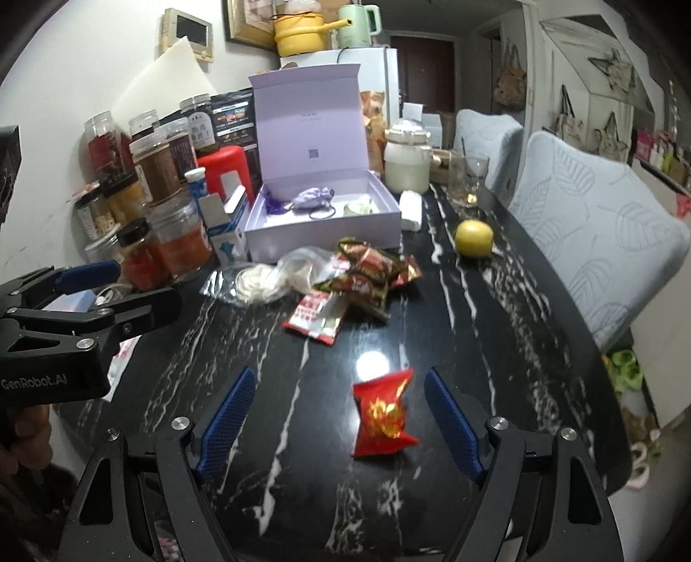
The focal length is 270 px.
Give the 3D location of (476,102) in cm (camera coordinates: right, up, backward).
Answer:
(173.6, 244.8, -239.2)

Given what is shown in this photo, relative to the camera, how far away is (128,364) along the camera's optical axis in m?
0.250

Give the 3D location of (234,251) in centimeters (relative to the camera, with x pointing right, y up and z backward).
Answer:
(-15.3, 6.3, -36.3)

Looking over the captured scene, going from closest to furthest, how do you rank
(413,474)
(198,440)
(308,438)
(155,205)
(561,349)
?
(198,440)
(413,474)
(308,438)
(561,349)
(155,205)

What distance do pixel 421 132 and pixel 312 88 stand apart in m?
0.246

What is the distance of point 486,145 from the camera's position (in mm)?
661

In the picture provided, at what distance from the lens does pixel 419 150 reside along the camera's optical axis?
0.448 metres

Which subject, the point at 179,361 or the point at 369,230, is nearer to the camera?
the point at 179,361

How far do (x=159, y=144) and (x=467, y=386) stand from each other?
465 mm

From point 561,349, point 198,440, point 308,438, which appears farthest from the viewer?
point 561,349

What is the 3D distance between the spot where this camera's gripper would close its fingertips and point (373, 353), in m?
0.129

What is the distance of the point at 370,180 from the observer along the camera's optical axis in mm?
506

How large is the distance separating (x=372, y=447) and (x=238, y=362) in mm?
158

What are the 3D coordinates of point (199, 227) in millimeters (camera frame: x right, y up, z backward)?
(-208, 100, -346)

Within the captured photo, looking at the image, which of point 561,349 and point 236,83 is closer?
point 561,349

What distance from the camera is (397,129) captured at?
0.445 metres

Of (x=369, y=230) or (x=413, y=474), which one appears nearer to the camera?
(x=413, y=474)

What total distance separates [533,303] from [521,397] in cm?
14.4

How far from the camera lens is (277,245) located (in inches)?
14.17

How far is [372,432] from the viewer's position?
169 mm

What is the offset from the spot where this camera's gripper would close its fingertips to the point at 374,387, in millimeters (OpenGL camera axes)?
(26, -36, -69)

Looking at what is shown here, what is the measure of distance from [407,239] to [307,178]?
25.4 centimetres

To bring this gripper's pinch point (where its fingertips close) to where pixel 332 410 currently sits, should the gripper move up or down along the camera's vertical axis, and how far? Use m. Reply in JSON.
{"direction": "down", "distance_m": 0.061}

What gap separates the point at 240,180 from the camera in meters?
0.400

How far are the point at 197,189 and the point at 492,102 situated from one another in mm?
3325

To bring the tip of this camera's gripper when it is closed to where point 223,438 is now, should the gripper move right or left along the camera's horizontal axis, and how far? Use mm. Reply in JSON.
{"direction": "left", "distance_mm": 40}

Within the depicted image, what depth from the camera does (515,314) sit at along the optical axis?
270 millimetres
